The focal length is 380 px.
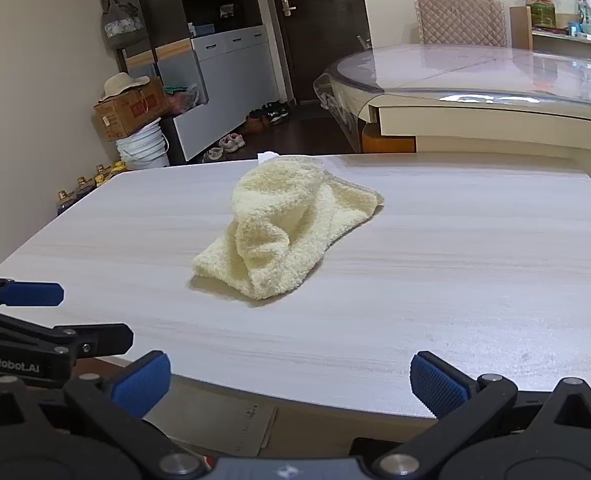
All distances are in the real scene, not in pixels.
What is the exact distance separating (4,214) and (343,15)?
302.4cm

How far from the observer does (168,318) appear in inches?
10.97

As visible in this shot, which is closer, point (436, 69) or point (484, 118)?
point (484, 118)

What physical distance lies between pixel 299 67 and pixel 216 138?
4.395ft

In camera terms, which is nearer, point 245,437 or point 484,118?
point 484,118

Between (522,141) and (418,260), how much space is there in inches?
10.97

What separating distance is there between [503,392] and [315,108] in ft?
11.425

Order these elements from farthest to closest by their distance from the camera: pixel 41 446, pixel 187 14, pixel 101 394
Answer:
pixel 187 14 → pixel 101 394 → pixel 41 446

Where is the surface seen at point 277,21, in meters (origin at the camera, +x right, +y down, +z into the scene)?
(-0.156, -2.086, 3.129)

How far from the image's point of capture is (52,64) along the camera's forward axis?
5.290 ft

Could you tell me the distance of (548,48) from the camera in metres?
1.230

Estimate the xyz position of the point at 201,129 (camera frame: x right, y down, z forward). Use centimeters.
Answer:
(-63.6, -76.4, 243.6)

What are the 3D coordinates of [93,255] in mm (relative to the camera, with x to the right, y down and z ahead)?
(-241, 14, 401)

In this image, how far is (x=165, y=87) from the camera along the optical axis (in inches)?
91.67

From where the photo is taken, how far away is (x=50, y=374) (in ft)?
0.438

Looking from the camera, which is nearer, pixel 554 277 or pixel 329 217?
pixel 554 277

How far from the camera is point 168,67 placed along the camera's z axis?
2350 mm

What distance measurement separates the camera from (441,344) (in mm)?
211

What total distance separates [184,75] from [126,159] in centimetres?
78.1

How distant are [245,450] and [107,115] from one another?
79.23 inches

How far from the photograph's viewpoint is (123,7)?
1891 millimetres

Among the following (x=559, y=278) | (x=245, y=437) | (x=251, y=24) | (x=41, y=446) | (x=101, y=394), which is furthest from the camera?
(x=251, y=24)

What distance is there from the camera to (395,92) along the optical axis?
43.4cm
